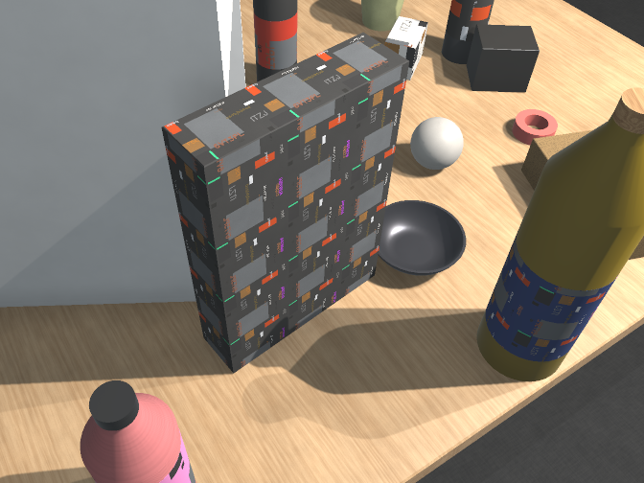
> Which of the two, the box near [501, 57] or the bottle near [132, 438], is further from the camera?
The box
> Is the surface at [29, 233] located more distant from the camera compared to the bowl near [421, 238]?
No
> From where this photo was taken, how far away is the surface at [208, 274]?
53.5 centimeters
> Which object, the surface at [237, 96] or the surface at [484, 336], has more distance to the camera?
The surface at [484, 336]
> What's the range from the camera to the surface at [635, 168]?
45.1 centimeters
> Estimate, in the real 3D scene, the distance from the surface at [208, 274] to the surface at [29, 233].
19.2 centimeters
> At what distance from the camera does the surface at [29, 235] appear?
59.4 centimeters
> Quick one: depth of the surface at [84, 235]?
59.9 centimeters
